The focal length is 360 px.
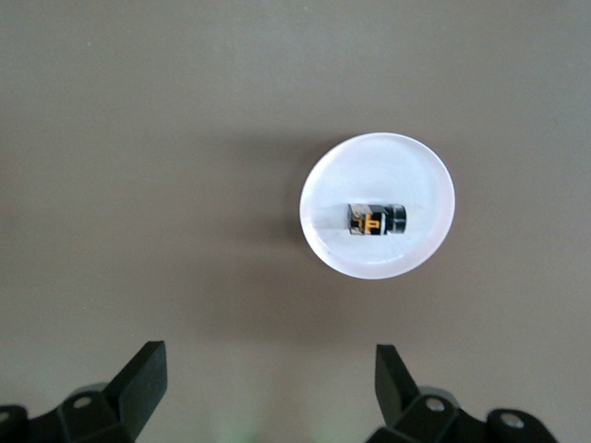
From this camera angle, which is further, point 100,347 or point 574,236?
point 100,347

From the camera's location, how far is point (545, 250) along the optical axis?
464mm

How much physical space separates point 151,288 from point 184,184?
0.16m

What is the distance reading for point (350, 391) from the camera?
1.811ft

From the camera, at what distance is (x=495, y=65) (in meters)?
0.39

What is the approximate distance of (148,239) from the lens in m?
0.47

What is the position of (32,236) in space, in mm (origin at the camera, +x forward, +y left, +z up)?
(474, 355, -18)

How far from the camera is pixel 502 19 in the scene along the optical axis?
37.6cm

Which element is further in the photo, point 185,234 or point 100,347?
point 100,347

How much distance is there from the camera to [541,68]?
391 mm

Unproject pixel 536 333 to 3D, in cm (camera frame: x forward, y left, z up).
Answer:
(50.8, -34.2, -15.9)

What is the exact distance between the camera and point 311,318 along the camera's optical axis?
0.51 m

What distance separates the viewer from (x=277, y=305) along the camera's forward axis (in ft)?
1.65

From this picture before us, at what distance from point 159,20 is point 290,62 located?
14.8 centimetres

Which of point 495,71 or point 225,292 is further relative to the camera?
point 225,292

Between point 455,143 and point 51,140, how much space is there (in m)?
0.49

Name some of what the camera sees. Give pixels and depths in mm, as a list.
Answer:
- orange switch [377,220]: 417 mm
- white plate [406,165]: 426 mm

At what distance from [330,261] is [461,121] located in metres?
0.23
